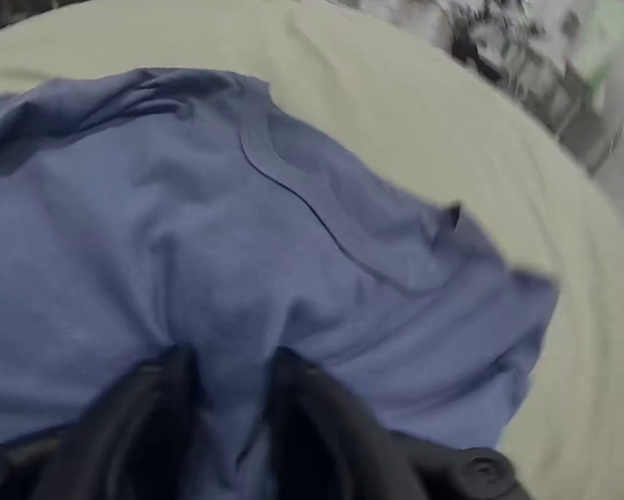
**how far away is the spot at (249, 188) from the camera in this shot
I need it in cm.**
About 16.1 centimetres from the camera.

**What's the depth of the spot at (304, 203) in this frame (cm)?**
I'd say 17.1 centimetres.

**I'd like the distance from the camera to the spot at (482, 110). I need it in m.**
Roughly 0.446 metres from the viewpoint.

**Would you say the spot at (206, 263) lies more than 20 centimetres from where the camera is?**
No

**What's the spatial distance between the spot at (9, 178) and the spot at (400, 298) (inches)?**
I get 9.0 inches.

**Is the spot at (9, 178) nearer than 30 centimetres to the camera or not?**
Yes

